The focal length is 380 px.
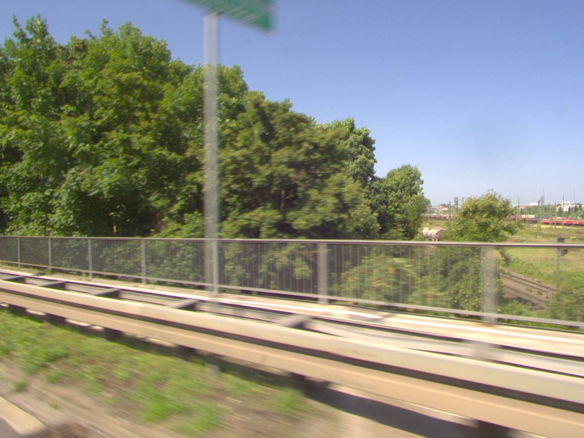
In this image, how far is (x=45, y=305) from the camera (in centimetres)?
473

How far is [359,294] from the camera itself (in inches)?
385

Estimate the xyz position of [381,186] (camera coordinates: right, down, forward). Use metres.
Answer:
(10.82, -3.74, 44.99)

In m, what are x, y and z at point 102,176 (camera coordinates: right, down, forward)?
(-5.58, -1.22, 11.76)

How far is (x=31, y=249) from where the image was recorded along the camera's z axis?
12665 millimetres

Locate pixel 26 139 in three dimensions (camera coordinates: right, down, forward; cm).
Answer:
(-802, -231, 1225)

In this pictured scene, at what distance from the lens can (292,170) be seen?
42.6 feet

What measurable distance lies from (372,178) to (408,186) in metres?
18.5

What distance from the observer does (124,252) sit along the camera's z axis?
9.18 m

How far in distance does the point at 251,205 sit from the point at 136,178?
18.7 feet

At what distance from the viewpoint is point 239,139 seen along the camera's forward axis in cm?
1547

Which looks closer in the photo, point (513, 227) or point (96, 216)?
point (96, 216)

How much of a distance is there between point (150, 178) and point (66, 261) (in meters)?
4.18

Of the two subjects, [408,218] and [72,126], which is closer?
[72,126]

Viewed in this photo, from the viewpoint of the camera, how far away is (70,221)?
12786 millimetres

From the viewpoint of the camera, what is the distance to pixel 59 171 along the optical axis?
41.3 ft

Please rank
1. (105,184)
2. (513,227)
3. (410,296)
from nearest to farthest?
(410,296), (105,184), (513,227)

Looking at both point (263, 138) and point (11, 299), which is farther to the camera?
point (263, 138)

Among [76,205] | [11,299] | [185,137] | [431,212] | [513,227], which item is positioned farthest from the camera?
[431,212]

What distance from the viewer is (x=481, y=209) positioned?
29.8m

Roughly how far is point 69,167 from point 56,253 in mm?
2730

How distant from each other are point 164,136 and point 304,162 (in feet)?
17.4

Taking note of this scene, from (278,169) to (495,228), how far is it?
80.7 ft
